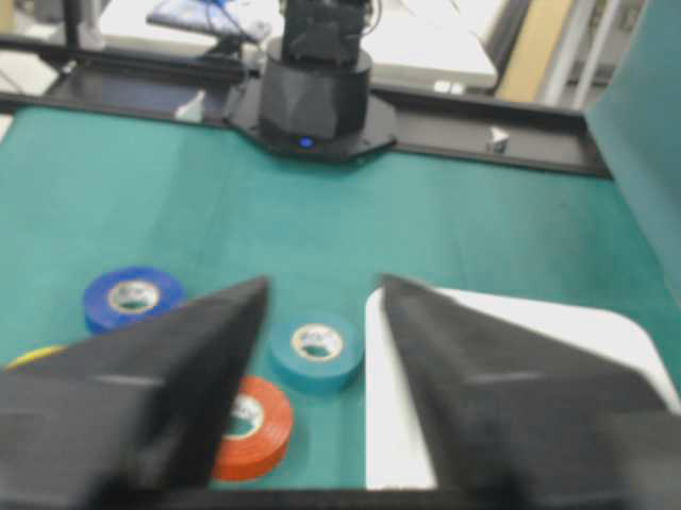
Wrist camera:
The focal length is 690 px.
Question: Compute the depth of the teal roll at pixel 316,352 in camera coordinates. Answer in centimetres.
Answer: 50.7

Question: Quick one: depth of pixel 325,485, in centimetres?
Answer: 42.6

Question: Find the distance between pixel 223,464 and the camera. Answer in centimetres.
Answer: 40.7

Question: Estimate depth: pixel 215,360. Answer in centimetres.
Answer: 13.5

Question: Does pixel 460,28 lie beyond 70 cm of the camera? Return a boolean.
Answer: True

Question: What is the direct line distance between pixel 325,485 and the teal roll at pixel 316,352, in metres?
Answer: 0.109

